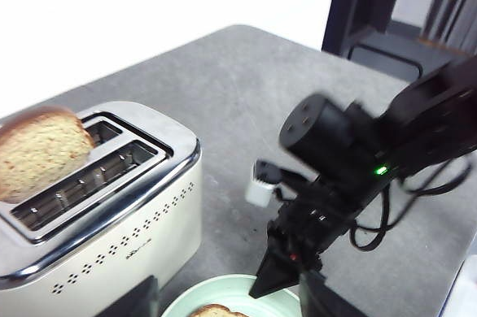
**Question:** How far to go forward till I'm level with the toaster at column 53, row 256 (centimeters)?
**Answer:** 14.6 cm

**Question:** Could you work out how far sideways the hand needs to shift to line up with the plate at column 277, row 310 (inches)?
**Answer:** 2.1 in right

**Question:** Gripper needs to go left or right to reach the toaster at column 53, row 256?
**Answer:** left

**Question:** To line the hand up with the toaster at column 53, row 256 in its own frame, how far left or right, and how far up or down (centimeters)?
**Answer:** 13.7 cm left, 7.3 cm down

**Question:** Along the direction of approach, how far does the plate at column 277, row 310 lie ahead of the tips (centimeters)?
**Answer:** 25.2 cm

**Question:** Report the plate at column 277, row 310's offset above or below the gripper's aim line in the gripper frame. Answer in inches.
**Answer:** 8.1 in down

